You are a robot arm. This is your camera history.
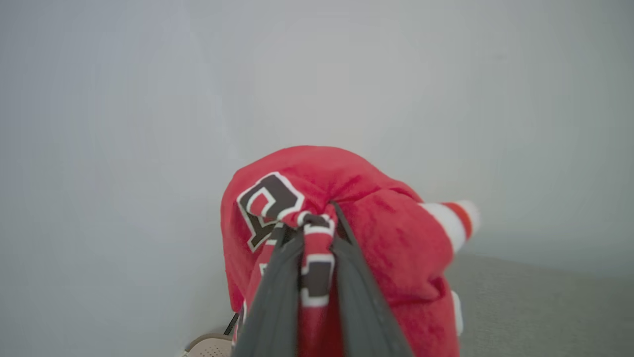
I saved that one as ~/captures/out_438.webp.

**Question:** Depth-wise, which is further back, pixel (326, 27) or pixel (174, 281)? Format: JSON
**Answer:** {"value": "pixel (174, 281)"}

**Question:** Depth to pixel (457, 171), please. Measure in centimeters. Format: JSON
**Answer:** {"value_cm": 50.4}

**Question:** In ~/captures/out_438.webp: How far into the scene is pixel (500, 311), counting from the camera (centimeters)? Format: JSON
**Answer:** {"value_cm": 38.9}

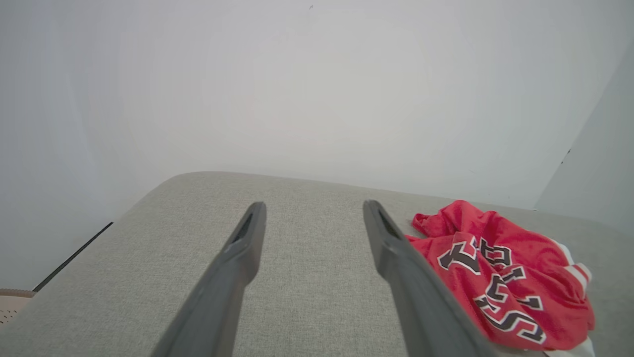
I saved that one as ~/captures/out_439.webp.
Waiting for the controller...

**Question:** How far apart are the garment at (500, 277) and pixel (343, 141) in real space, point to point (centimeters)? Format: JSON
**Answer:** {"value_cm": 45.8}

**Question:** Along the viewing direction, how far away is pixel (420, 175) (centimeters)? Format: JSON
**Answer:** {"value_cm": 69.7}

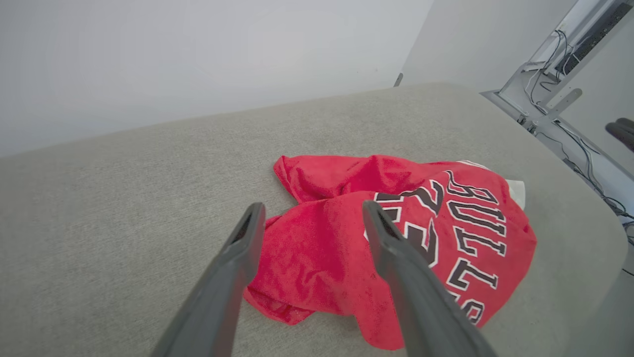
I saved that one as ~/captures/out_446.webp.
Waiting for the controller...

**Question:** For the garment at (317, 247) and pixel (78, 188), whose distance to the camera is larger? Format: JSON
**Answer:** {"value": "pixel (78, 188)"}

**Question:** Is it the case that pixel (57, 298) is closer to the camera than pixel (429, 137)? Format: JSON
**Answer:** {"value": true}

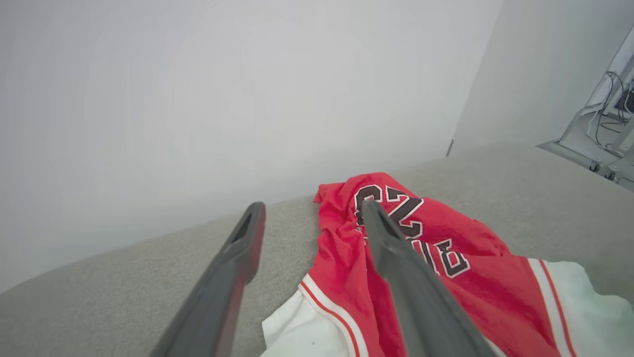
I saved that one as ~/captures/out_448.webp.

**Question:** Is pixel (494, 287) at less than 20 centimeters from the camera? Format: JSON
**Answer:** {"value": false}

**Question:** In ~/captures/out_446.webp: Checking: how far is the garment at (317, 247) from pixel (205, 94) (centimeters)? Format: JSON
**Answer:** {"value_cm": 40.2}

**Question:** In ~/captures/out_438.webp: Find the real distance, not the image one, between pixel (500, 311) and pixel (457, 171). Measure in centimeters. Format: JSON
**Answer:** {"value_cm": 25.8}

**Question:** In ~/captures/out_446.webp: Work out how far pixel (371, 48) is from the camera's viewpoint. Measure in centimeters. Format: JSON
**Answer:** {"value_cm": 61.2}

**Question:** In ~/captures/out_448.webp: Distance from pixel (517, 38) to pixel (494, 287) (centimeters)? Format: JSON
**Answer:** {"value_cm": 79.7}

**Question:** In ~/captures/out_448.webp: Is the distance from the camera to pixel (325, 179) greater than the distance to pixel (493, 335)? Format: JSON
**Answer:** {"value": true}

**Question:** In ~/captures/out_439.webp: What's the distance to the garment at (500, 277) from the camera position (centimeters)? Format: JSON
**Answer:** {"value_cm": 24.4}

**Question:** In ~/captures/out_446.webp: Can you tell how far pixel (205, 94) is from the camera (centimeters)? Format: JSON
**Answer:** {"value_cm": 48.1}

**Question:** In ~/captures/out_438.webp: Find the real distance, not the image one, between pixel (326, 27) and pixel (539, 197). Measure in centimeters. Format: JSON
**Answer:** {"value_cm": 52.6}

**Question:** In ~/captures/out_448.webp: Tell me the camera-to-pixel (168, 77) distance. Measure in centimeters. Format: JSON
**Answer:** {"value_cm": 34.9}

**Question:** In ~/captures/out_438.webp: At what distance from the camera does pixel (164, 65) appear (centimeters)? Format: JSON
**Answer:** {"value_cm": 49.2}

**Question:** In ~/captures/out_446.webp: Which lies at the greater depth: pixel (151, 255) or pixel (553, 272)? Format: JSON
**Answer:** {"value": "pixel (553, 272)"}

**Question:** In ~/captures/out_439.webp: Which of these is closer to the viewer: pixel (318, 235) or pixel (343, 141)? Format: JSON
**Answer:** {"value": "pixel (318, 235)"}

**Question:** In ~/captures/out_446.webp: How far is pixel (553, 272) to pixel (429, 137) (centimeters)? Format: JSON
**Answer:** {"value_cm": 26.0}

